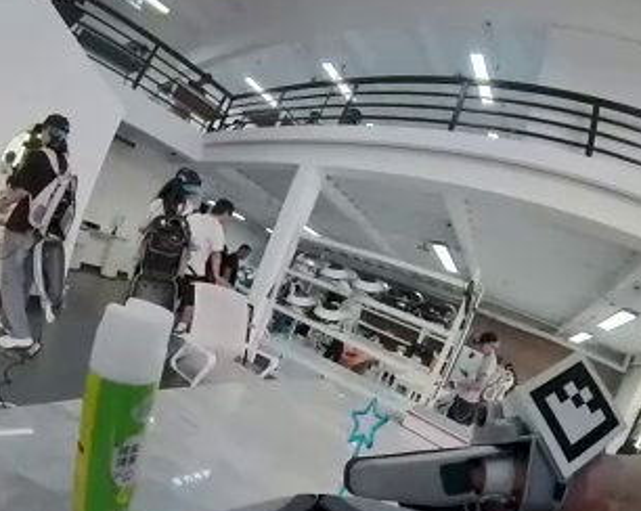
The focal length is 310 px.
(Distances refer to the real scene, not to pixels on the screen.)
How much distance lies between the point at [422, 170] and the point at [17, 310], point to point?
3.37 meters.
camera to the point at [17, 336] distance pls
1.58 meters.
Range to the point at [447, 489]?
0.16 meters.
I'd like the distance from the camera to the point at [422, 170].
2.90 meters.
